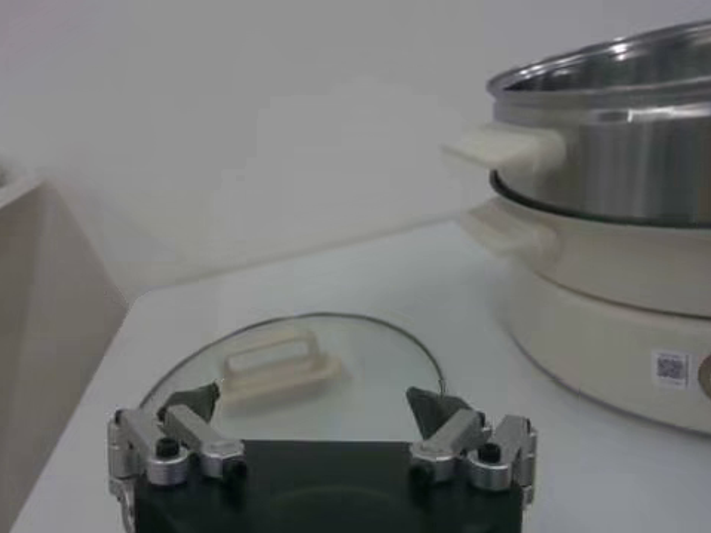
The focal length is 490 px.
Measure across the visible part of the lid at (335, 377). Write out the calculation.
Actual span ≈ 27.1 cm
Endpoints: (165, 377), (443, 377)
Span in pixels = 443 − 165 = 278 px
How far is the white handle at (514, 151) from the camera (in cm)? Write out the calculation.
Actual span ≈ 6.8 cm
Endpoints: (457, 144), (564, 158)
Span in pixels = √((564 − 457)² + (158 − 144)²) = 108 px
Depth = focal length × actual span / span in pixels = 490 × 6.8 / 108 = 30.9 cm
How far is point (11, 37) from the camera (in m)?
0.584
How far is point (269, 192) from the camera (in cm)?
68.3
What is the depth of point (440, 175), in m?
0.688
